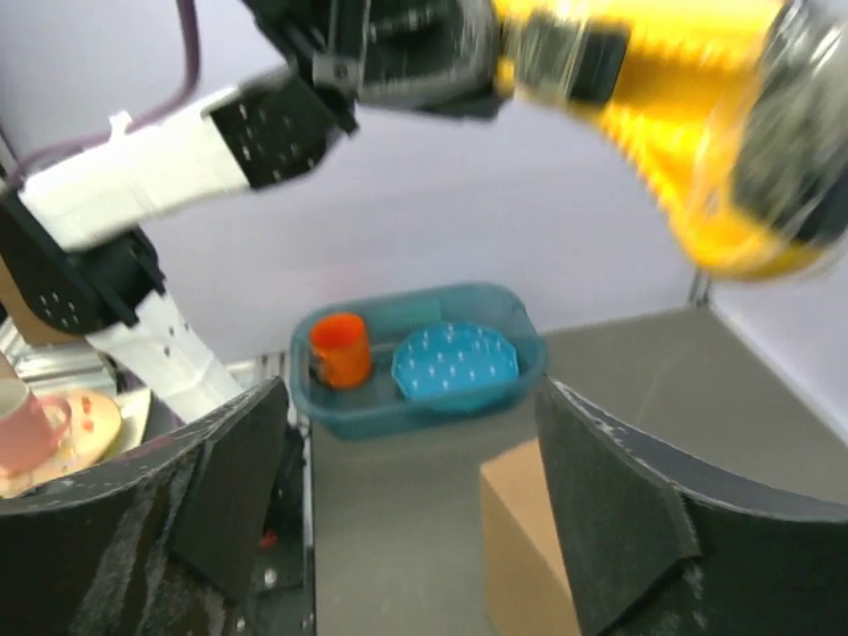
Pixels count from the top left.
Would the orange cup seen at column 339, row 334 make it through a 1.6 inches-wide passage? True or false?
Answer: false
